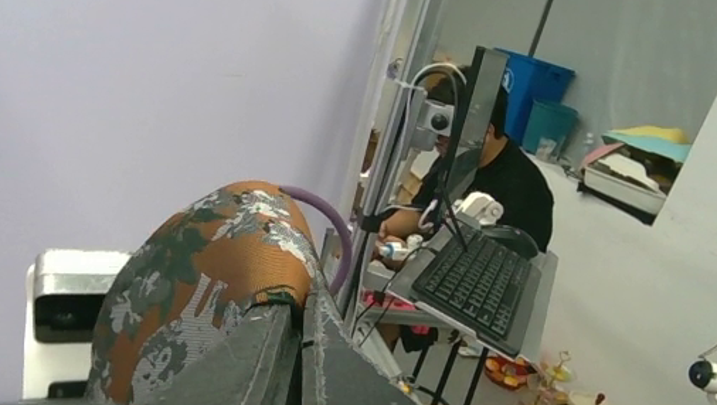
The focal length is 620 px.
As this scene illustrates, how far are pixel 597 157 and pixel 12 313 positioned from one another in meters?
2.629

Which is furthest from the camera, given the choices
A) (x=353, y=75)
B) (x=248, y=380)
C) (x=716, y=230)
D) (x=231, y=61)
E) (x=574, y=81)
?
(x=574, y=81)

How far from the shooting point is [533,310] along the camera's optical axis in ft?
2.583

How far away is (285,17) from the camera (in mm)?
856

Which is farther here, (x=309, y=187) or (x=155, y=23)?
(x=309, y=187)

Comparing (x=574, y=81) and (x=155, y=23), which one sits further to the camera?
(x=574, y=81)

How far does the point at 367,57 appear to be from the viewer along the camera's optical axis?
0.923 meters

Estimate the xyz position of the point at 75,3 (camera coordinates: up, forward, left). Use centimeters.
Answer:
(24.6, 74.4, 34.9)

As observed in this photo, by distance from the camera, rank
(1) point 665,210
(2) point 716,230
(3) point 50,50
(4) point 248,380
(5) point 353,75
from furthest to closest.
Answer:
(1) point 665,210 > (2) point 716,230 > (5) point 353,75 > (3) point 50,50 > (4) point 248,380

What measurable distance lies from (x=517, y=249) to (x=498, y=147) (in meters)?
0.756

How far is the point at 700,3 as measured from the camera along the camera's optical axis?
9.385 ft

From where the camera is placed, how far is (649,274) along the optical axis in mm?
2689

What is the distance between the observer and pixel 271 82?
87.8 cm

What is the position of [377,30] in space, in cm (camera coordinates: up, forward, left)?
(25.1, 91.5, -2.7)

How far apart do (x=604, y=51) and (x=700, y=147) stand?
924 mm

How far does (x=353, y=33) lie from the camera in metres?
0.902

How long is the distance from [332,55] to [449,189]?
0.910 ft

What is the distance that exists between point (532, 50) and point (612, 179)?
116.8 cm

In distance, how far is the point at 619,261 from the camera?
2.814m

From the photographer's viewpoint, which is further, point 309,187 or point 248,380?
point 309,187

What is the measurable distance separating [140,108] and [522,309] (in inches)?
22.25

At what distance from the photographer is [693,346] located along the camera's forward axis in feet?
8.196

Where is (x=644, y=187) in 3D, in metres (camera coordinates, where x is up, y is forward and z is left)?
(0.061, 2.726, -1.230)
